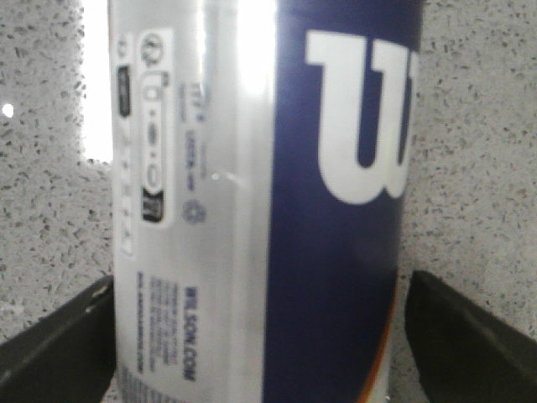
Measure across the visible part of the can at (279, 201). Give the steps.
True size ≈ 5.8 cm
Edge pixels: (114, 201), (402, 201)
Size in the image = 402 − 114 = 288 px
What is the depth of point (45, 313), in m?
0.144
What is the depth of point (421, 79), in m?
0.145
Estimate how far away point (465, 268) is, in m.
0.160
